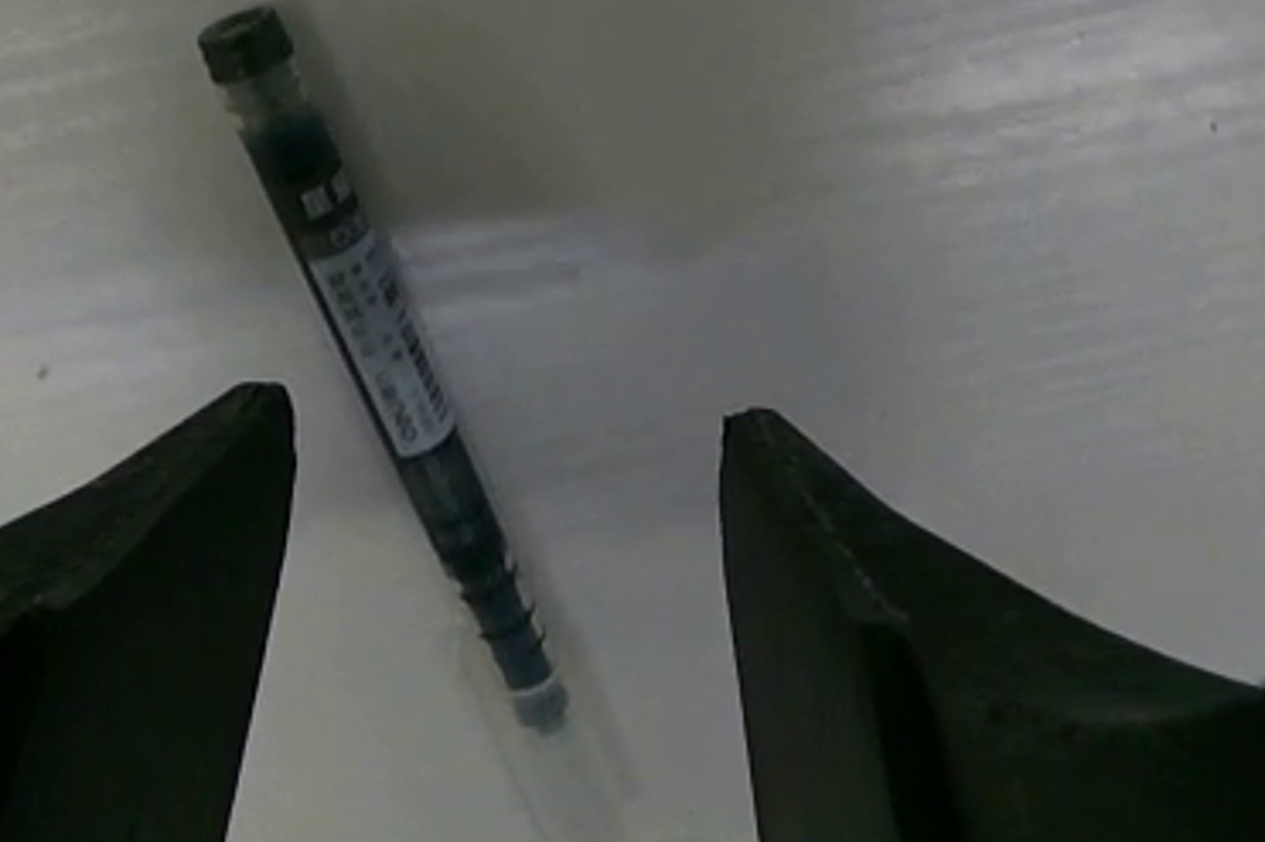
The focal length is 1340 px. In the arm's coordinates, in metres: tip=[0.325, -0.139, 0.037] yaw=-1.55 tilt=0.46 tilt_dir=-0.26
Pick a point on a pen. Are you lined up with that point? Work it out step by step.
Pen: at (376, 339)
Where the gripper would land: (480, 326)
Error right in the picture ≈ -0.013 m
Error up in the picture ≈ 0.001 m
Picture right, in the arm's axes = (cos(yaw), sin(yaw)) = (cos(-1.55), sin(-1.55)) = (0.021, -1.000)
Picture up, in the arm's axes = (-sin(yaw), cos(yaw)) = (1.000, 0.021)
Move = error right * picture right + error up * picture up = -0.013 * (0.021, -1.000) + 0.001 * (1.000, 0.021) = (0.001, 0.013) m
Goal = tip + move = (0.325, -0.139) + (0.001, 0.013) = (0.326, -0.126) m
Distance to move = sqrt(0.001^2 + 0.013^2) = 0.013 m
Lined up (within 0.02 m)? 0.013 < 0.02, so yes
